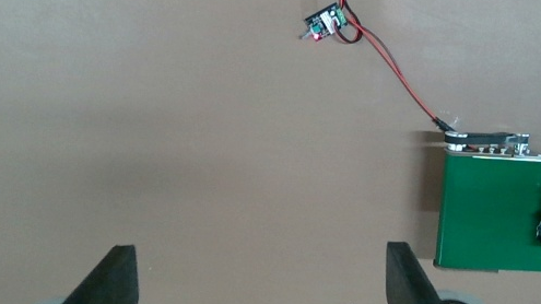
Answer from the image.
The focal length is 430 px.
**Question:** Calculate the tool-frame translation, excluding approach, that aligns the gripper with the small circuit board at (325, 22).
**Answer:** Right 5.6 cm and up 12.2 cm

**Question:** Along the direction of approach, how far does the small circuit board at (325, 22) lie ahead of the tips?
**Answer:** Approximately 42.3 cm

